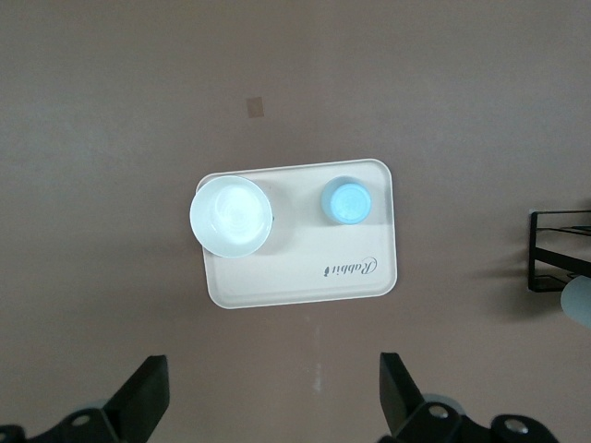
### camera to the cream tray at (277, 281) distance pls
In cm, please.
58.7 cm, roughly.

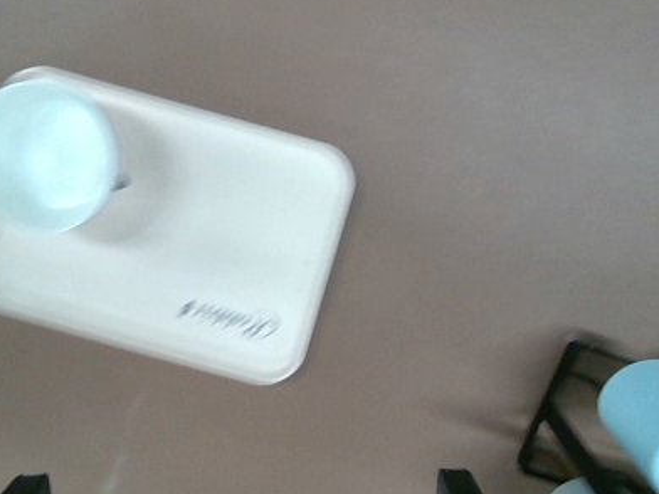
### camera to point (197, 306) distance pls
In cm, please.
57.9 cm, roughly.

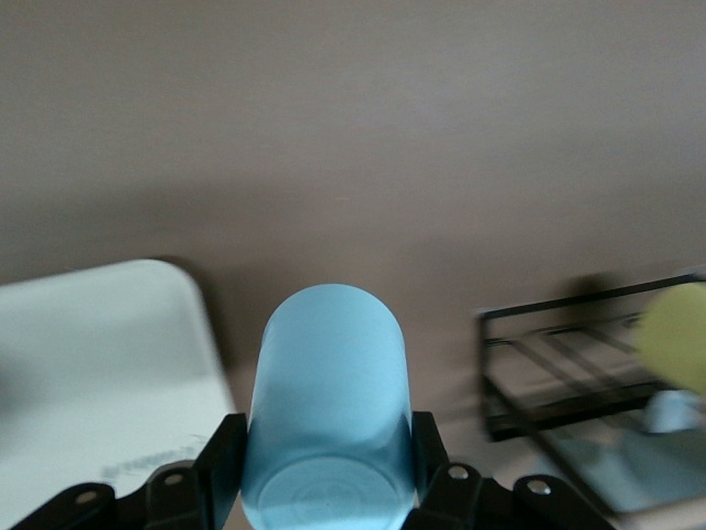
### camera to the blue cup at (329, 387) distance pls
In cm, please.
14.7 cm, roughly.

